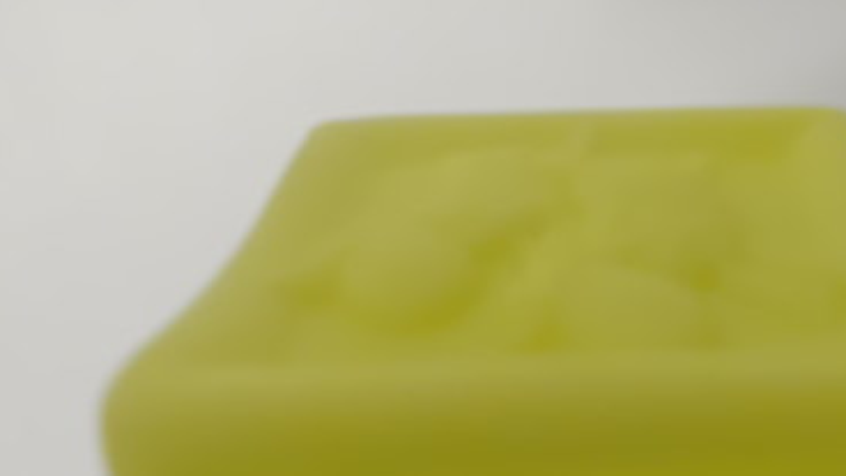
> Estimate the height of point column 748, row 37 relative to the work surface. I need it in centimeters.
0 centimeters
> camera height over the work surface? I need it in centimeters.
35 centimeters
